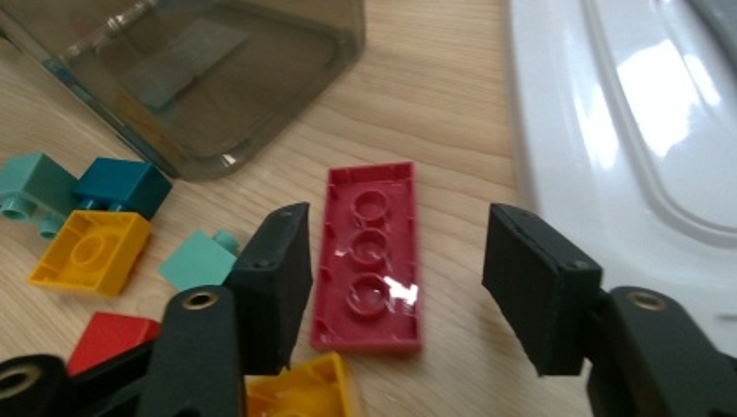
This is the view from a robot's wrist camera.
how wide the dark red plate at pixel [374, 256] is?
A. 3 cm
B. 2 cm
A.
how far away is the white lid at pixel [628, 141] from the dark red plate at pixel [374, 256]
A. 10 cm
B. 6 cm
A.
